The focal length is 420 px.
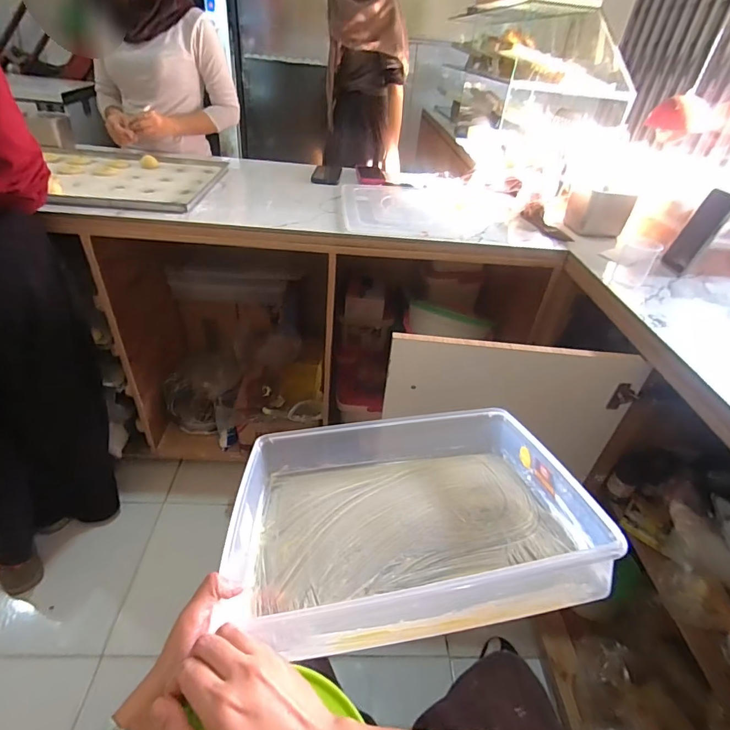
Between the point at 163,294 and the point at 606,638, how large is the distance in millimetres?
1439

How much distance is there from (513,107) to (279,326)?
1.591 metres

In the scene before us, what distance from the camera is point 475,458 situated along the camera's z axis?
60.7cm

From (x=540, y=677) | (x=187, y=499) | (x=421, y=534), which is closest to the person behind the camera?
(x=421, y=534)

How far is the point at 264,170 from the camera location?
1210mm

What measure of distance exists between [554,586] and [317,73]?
2.557 meters

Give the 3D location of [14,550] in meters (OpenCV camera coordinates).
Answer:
(-0.874, 0.461, 1.057)

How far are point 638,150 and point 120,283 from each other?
1519 mm

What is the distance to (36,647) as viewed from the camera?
3.180 ft

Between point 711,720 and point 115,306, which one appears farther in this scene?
point 115,306

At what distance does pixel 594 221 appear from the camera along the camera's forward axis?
101.7 centimetres

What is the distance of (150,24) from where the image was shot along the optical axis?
3.901 feet

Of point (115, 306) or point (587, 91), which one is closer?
point (115, 306)

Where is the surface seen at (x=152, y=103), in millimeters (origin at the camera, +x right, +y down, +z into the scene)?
(-645, -794, 1287)

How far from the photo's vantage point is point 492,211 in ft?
3.710

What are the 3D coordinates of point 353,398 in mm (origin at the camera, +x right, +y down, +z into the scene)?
(-42, 118, 1503)

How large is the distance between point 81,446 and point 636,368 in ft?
4.248

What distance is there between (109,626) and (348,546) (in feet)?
2.997

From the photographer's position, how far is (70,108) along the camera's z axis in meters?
2.137

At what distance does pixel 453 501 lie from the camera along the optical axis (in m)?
0.517

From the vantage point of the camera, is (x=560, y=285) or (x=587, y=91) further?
(x=587, y=91)

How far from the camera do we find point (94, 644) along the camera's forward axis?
0.987 meters

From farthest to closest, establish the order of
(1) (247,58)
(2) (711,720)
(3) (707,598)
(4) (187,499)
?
1. (1) (247,58)
2. (4) (187,499)
3. (2) (711,720)
4. (3) (707,598)
